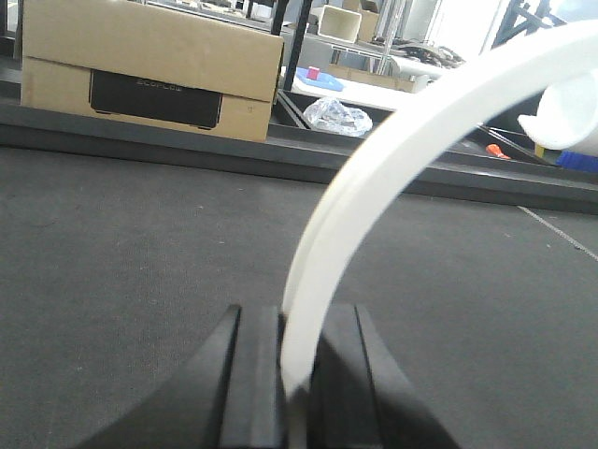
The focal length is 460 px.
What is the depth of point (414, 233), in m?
0.957
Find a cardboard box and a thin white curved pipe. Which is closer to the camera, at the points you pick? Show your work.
Cardboard box: at (115, 60), depth ~ 87.4 cm
Thin white curved pipe: at (516, 70), depth ~ 8.4 cm
Compare the depths: 8.4 < 87.4
Closer: thin white curved pipe
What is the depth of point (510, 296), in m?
0.814
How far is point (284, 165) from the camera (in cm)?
103.2
